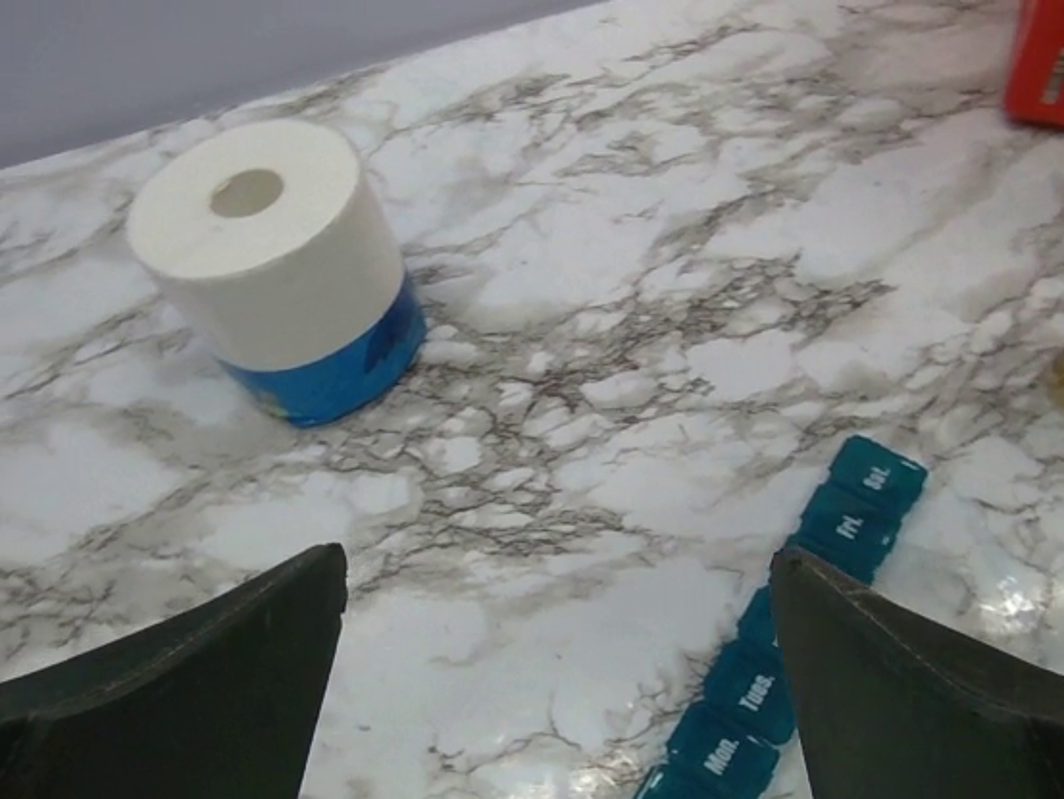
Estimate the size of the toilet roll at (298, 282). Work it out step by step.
Real size ~ 14.6 cm
Edges: (205, 143), (375, 398)
Size in pixels = sqrt((375 - 205)**2 + (398 - 143)**2) = 306 px
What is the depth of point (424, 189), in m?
0.49
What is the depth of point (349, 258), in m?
0.34
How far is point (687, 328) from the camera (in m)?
0.42
